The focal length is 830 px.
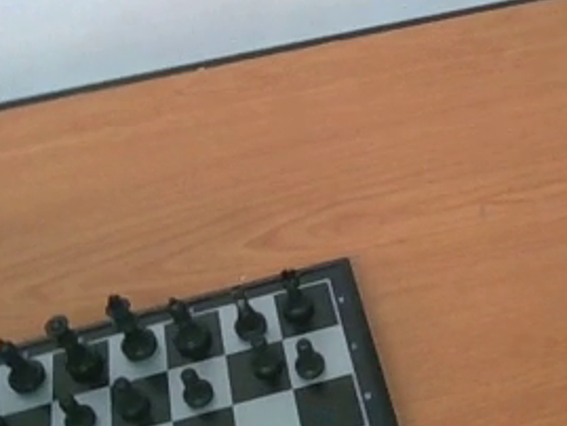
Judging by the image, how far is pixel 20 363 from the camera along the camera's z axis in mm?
452

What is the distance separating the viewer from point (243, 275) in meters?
0.51

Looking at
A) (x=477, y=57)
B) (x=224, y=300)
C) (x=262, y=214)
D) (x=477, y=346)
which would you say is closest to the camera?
(x=477, y=346)

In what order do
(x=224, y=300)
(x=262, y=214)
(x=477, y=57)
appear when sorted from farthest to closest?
(x=477, y=57), (x=262, y=214), (x=224, y=300)

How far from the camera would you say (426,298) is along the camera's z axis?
1.529 feet

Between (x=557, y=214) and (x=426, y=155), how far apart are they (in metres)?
0.10

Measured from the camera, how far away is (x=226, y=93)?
2.067 ft

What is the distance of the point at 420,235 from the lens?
49.9 centimetres

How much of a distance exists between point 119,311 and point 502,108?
29.4 cm

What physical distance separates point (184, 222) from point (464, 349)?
0.672 ft

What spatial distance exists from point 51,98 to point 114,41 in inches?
2.80

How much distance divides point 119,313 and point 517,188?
0.825 ft

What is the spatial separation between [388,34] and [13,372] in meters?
0.37

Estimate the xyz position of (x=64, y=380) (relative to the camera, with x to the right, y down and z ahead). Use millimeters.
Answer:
(-117, 91, 459)

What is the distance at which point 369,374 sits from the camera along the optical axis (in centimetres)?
42.3

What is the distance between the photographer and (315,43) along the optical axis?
26.64 inches

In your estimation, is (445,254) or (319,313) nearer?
(319,313)

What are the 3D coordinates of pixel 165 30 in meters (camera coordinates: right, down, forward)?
(-0.091, -0.144, 0.667)

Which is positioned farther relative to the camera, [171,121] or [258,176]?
[171,121]

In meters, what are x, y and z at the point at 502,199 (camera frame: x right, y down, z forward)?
(0.137, -0.008, 0.505)

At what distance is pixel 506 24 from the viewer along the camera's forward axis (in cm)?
62.3

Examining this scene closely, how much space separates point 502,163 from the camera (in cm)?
52.5

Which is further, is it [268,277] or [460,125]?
[460,125]
